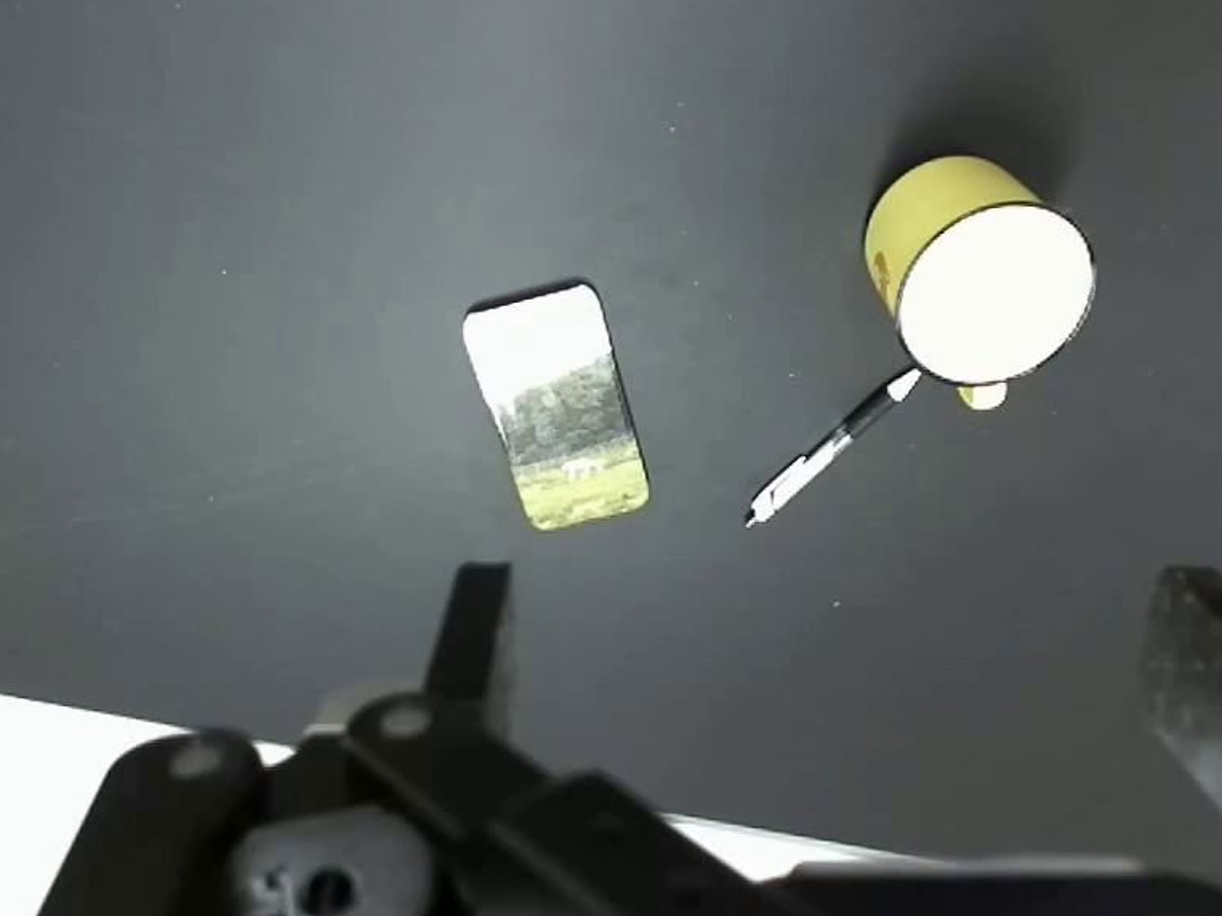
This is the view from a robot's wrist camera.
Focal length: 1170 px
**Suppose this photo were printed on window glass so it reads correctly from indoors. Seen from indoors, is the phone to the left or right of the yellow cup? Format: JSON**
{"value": "left"}

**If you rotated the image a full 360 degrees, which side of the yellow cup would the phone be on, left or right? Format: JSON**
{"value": "left"}

